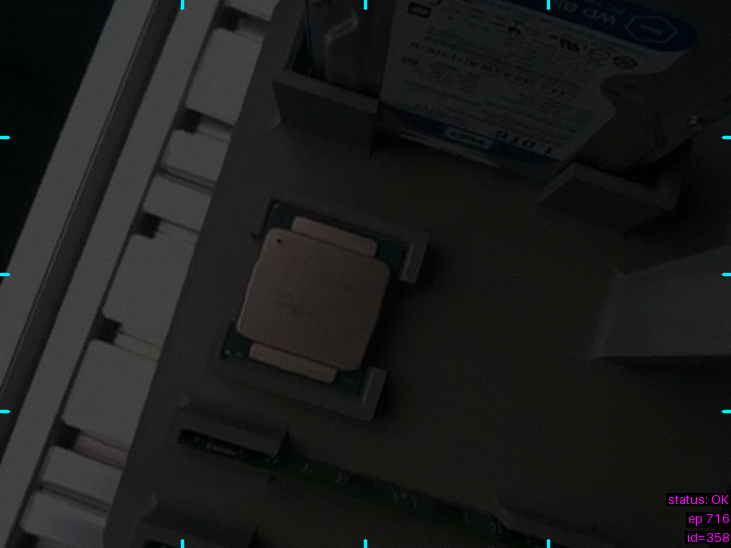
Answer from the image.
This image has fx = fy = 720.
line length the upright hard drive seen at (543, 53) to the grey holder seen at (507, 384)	12 centimeters.
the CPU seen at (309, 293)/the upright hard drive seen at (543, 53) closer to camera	The upright hard drive.
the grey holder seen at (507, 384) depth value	25 centimeters.
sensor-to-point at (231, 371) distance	23 centimeters.
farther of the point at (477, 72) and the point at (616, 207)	The point at (616, 207).
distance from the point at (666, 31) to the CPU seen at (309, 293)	13 centimeters.
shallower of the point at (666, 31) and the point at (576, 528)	The point at (666, 31).
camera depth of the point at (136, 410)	25 centimeters.
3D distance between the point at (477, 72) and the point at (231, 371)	12 centimeters.
